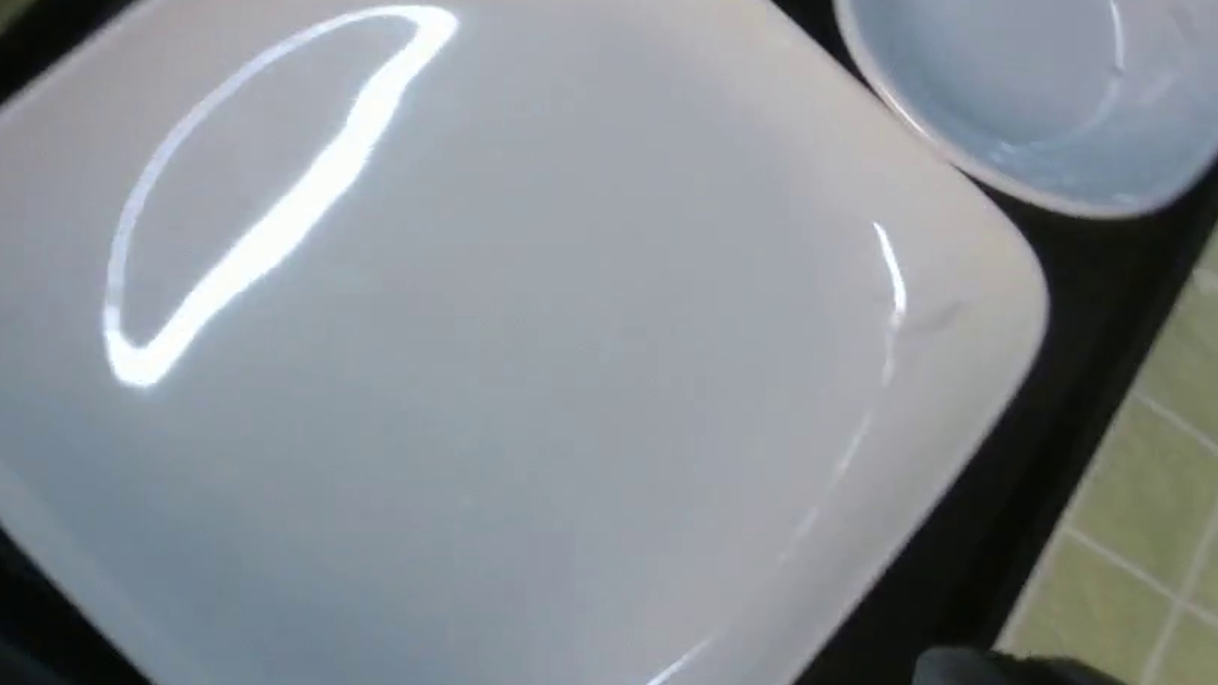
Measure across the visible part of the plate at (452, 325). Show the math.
Actual size ≈ 23.8 cm
Edge pixels: (109, 24), (810, 659)
Apparent size = √((810 - 109)² + (659 - 24)²) = 946 px
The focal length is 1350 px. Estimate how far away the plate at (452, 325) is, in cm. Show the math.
Depth = focal length · actual size / apparent size = 1350 · 23.8 / 946 = 34.0 cm
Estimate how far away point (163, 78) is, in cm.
34.6
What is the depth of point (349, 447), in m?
0.334
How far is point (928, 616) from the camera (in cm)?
35.2
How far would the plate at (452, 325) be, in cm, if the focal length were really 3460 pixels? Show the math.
Depth = focal length · actual size / apparent size = 3460 · 23.8 / 946 = 87.0 cm
